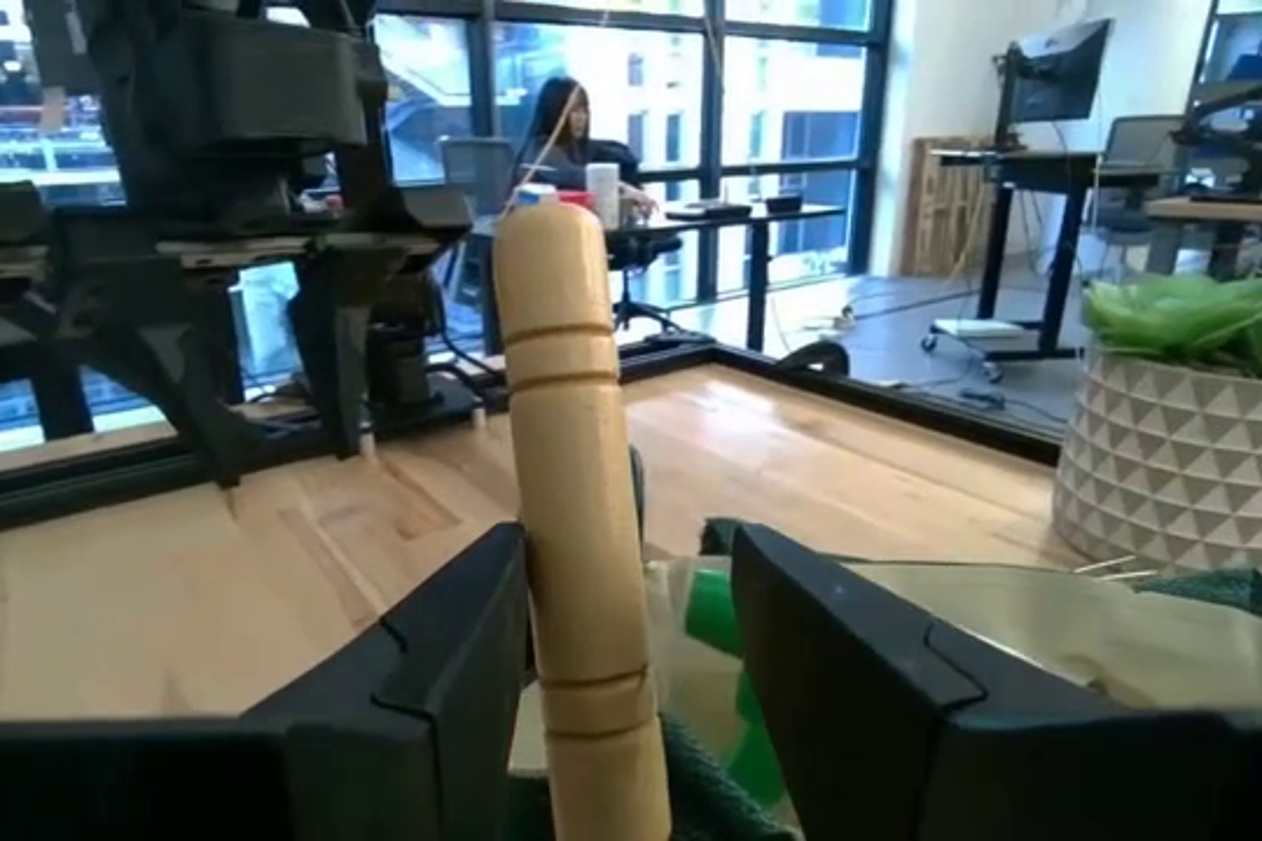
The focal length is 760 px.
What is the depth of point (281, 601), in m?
0.443
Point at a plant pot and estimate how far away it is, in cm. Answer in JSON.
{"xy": [1181, 456], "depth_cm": 40.0}
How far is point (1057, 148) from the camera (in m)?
3.655
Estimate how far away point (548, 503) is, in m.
0.104
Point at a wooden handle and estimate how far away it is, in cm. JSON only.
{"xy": [606, 755], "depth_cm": 10.1}
